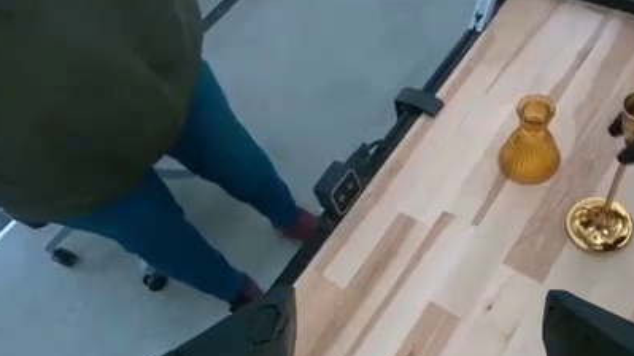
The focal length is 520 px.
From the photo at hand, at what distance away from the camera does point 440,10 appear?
1859 mm

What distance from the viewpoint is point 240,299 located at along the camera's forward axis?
1391 mm

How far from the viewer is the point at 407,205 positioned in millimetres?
589

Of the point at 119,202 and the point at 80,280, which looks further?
the point at 80,280

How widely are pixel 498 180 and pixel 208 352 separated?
55.1 cm

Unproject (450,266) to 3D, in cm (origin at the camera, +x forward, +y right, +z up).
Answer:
(53.8, 14.5, -9.5)

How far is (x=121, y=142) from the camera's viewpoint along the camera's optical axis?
0.749 m

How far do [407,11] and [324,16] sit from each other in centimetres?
31.4

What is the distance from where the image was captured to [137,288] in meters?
1.543

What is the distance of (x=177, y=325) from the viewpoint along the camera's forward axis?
4.736 feet

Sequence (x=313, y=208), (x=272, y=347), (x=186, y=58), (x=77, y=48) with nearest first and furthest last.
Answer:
(x=272, y=347)
(x=77, y=48)
(x=186, y=58)
(x=313, y=208)

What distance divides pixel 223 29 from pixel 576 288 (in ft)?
6.115

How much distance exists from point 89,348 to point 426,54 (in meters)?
1.387

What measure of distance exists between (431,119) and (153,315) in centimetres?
112.9

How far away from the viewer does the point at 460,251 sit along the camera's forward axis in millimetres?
543

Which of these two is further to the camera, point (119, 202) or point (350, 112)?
point (350, 112)

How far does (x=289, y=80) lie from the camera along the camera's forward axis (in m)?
1.872

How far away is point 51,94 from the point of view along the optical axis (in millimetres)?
626

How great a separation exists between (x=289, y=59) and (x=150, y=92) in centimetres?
122.8

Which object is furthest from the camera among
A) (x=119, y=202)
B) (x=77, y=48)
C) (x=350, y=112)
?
(x=350, y=112)

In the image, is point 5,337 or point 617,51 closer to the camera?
point 617,51

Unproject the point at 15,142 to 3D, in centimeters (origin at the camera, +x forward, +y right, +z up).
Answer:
(63.1, -34.2, 3.9)

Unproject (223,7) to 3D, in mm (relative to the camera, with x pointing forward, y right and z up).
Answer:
(2188, -368, 683)
